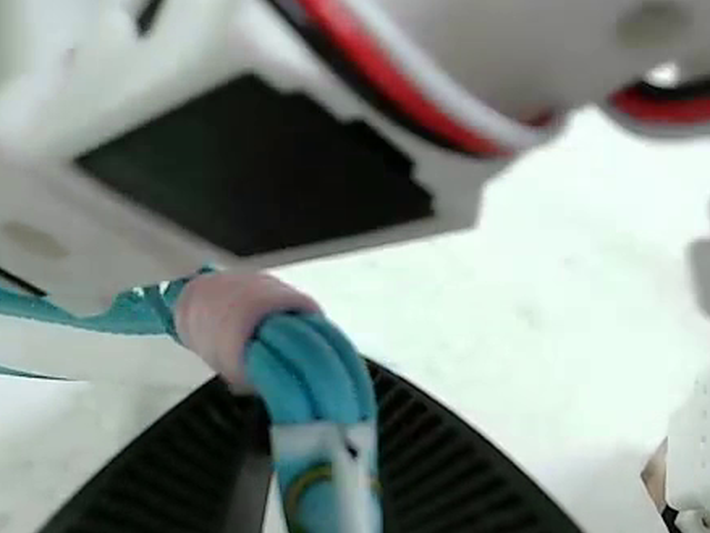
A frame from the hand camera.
Query: Please report the distance between the lens and the point at x=70, y=440. Answer in millimetres. Answer in JSON.
Result: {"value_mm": 346}
Query: Please report the distance between the lens and the point at x=707, y=498. Answer in millimetres. Answer in JSON.
Result: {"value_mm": 232}
Query: Please report the distance between the lens and the point at x=102, y=76. Answer in millimetres. Answer in JSON.
Result: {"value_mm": 77}
Query: Please report the distance between the lens and the point at x=8, y=472. Answer in millimetres. Answer in JSON.
Result: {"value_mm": 342}
Query: Please report the distance between the lens and the point at x=531, y=530. Answer in millimetres. Answer in JSON.
Result: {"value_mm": 85}
Query: Please report the distance between the lens and the point at x=181, y=94. Answer in millimetres. Answer in JSON.
Result: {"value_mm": 70}
Query: How far away does the point at x=534, y=419 sit from the point where this was shot in millimetres? Answer in JSON.
Result: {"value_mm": 339}
Query: Could you work out the distance between the point at x=181, y=94 and the point at x=531, y=530 in millimetres? Answer in JSON.
Result: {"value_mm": 61}
